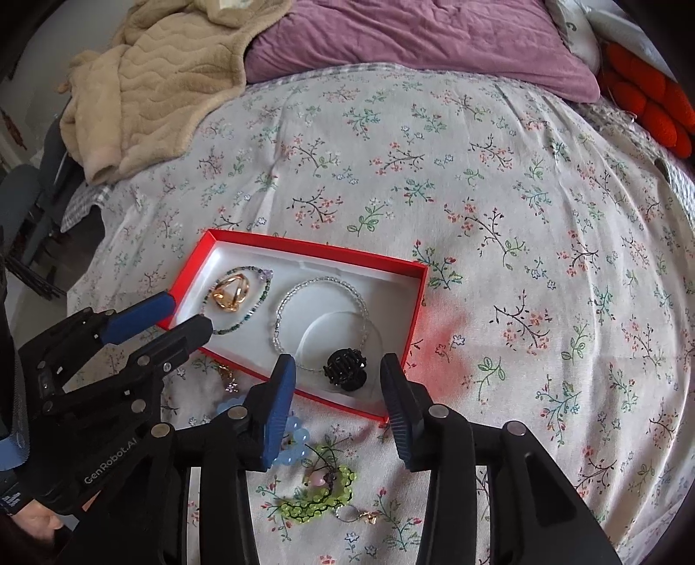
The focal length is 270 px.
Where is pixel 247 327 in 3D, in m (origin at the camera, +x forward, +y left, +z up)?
(0.178, 0.064, -0.023)

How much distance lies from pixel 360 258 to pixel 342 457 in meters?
0.14

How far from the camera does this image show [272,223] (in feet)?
0.86

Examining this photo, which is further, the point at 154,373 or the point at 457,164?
the point at 457,164

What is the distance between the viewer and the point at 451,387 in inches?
6.37

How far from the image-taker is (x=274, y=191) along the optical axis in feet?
0.92

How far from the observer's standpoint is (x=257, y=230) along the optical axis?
261 millimetres

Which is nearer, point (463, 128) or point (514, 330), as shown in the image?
point (514, 330)

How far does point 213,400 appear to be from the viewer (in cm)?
19.5

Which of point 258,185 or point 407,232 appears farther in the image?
point 258,185

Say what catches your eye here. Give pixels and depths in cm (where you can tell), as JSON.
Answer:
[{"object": "gold ring", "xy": [230, 294]}, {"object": "red box", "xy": [313, 250], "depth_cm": 18.1}, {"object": "purple pillow", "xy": [413, 44]}, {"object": "green bead bracelet", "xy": [317, 496]}, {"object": "clear bead bracelet", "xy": [282, 304]}, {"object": "multicoloured bead bracelet", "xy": [261, 300]}]

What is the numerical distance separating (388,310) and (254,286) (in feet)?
0.32

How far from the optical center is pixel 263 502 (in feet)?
0.48

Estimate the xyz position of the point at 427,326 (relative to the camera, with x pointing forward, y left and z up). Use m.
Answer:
(0.193, -0.066, -0.025)

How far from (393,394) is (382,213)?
0.611ft

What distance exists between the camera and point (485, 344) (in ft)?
0.56

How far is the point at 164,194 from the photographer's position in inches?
14.78

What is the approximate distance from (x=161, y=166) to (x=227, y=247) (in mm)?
344
